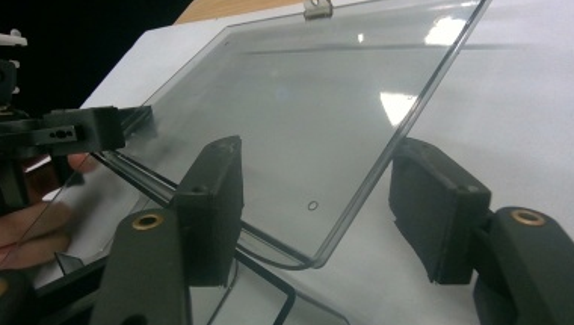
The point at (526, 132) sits 0.110 m from the camera.
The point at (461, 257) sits 0.065 m from the camera.
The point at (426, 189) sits 0.072 m from the camera.
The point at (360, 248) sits 0.121 m from the camera.
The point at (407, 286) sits 0.104 m from the camera.
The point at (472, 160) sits 0.115 m from the camera.
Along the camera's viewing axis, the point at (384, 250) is 0.115 m out.
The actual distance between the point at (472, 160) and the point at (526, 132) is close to 0.020 m.
